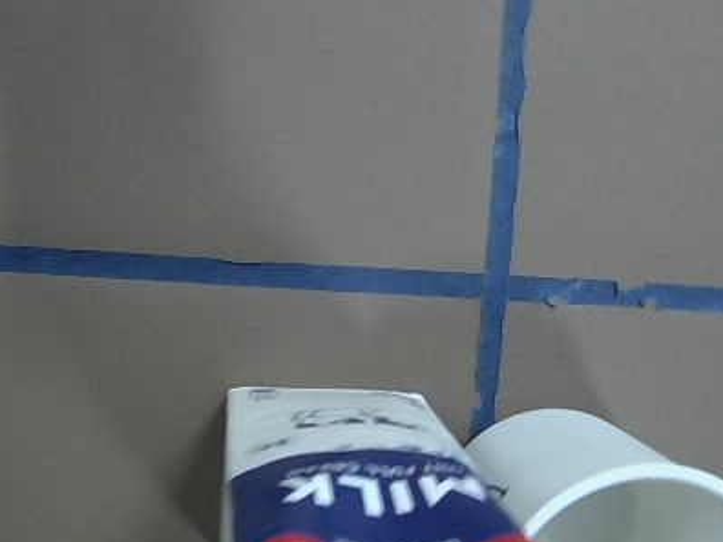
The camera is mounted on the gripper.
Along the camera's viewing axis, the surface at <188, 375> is 313 mm out.
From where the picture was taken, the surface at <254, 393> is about 306 mm away.
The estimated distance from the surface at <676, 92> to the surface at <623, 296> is 78 mm.
